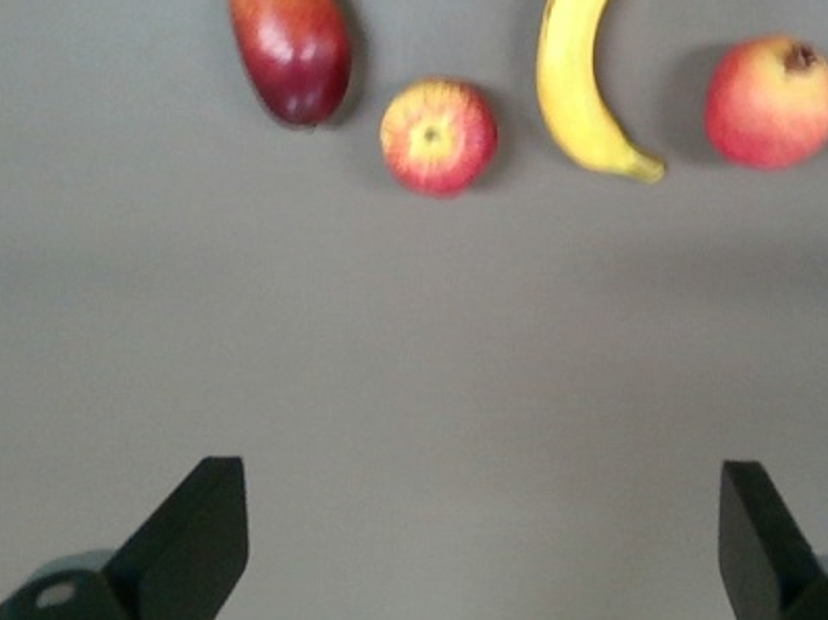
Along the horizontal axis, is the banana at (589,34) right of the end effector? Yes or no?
Yes.
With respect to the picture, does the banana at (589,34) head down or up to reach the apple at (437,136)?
Down.
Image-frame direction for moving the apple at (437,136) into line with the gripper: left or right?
Right.
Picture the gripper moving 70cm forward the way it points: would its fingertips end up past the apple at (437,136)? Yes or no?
Yes.
